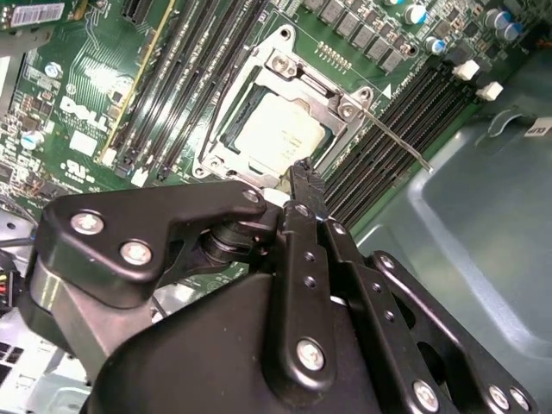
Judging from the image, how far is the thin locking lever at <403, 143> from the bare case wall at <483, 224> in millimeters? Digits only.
66
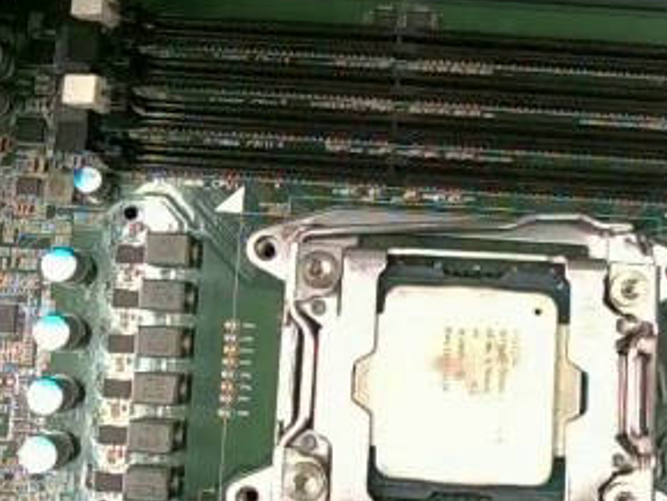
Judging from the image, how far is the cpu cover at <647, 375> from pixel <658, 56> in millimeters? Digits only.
74
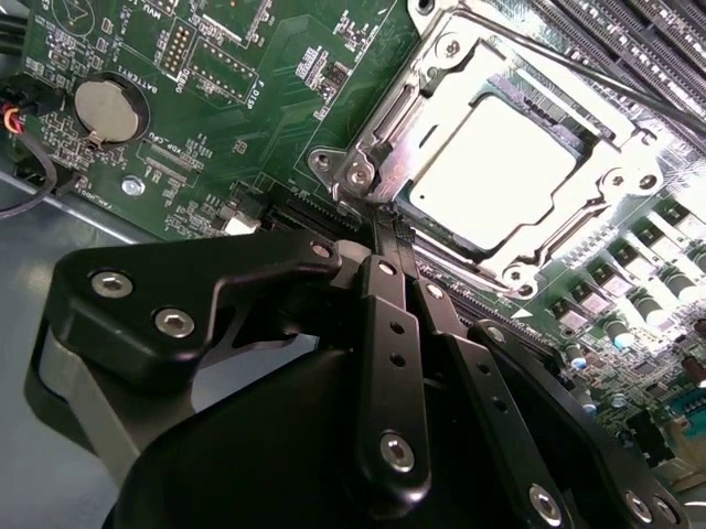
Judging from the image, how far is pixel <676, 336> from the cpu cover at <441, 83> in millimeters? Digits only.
150
